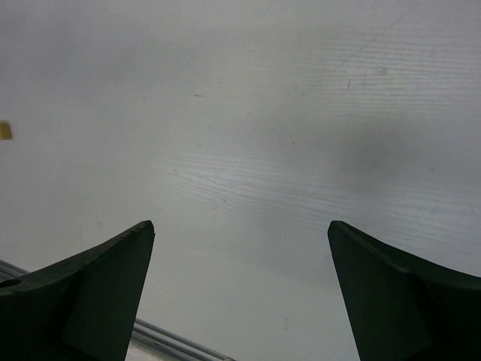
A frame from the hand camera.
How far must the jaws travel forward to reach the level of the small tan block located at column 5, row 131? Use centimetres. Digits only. 22.6
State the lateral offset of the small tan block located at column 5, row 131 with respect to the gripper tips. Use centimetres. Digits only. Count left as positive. 30.9
